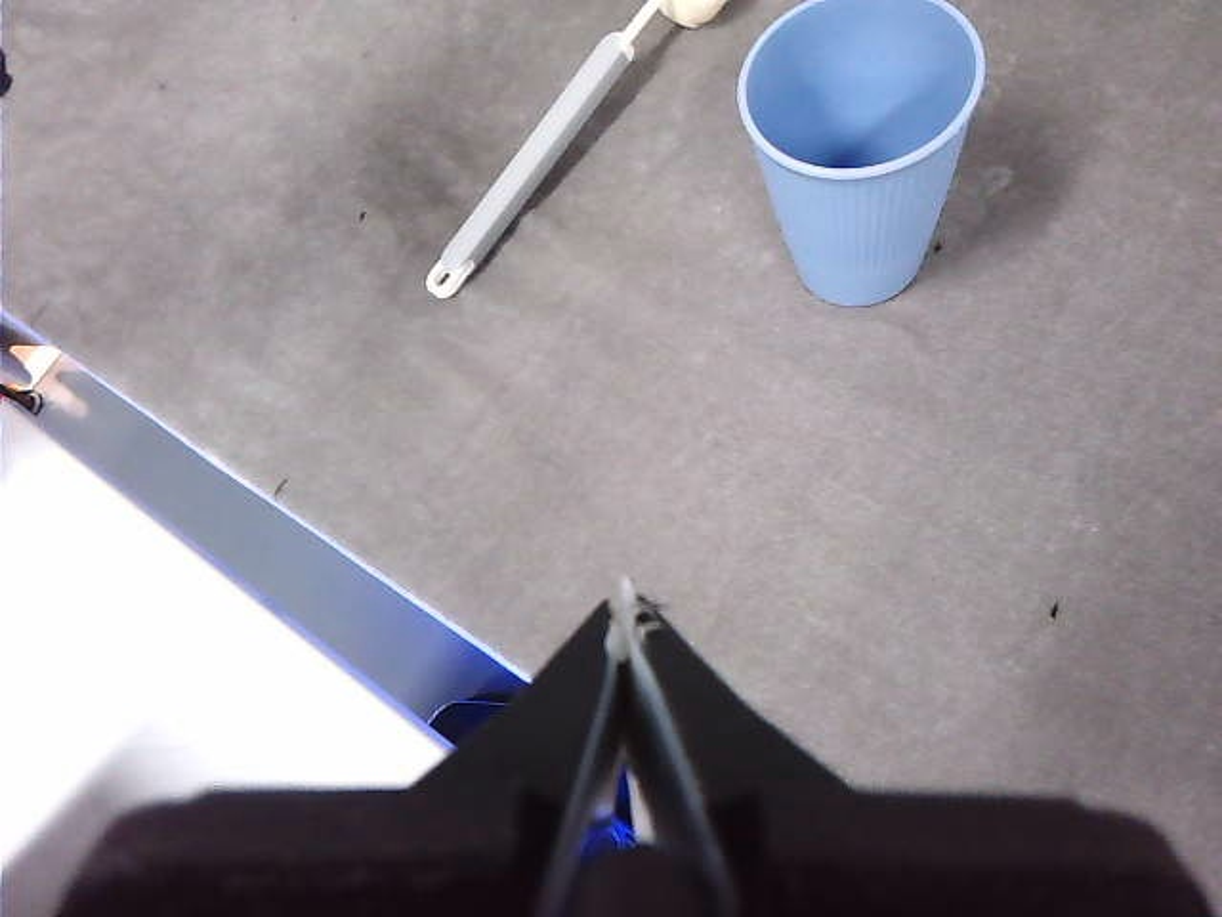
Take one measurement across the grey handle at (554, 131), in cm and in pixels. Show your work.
True size ≈ 16.0 cm
Edges: (433, 294), (623, 40)
Apparent size = √((623 - 433)² + (294 - 40)²) = 317 px
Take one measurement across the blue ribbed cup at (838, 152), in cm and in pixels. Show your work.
True size ≈ 6.6 cm
Edges: (757, 152), (957, 152)
Apparent size = 957 - 757 = 200 px
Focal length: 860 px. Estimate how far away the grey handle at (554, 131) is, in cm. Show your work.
Distance from the camera = focal length · true size / apparent size = 860 · 16.0 / 317 = 43.4 cm
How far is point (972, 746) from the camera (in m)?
0.31
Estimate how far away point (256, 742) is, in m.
0.38
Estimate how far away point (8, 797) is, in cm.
40.0
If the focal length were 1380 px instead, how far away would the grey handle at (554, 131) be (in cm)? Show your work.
Distance from the camera = focal length · true size / apparent size = 1380 · 16.0 / 317 = 69.7 cm
